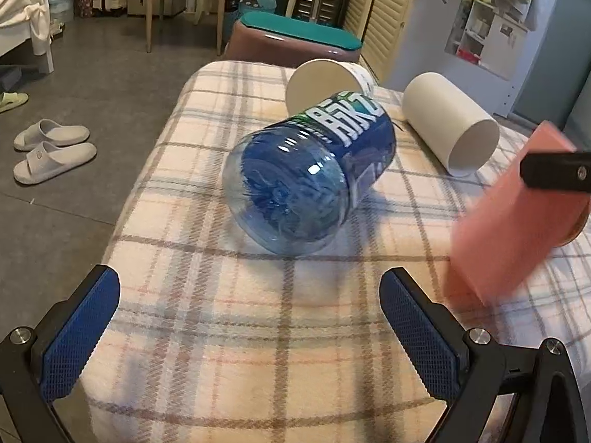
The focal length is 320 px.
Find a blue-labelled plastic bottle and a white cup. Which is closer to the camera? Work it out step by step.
Blue-labelled plastic bottle: pixel (296, 178), depth ≈ 14.4 cm
White cup: pixel (459, 131), depth ≈ 23.0 cm
Comparison: 14.4 < 23.0
Closer to the camera: blue-labelled plastic bottle
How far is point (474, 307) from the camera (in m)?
0.16
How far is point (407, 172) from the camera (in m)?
0.26
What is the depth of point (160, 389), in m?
0.11
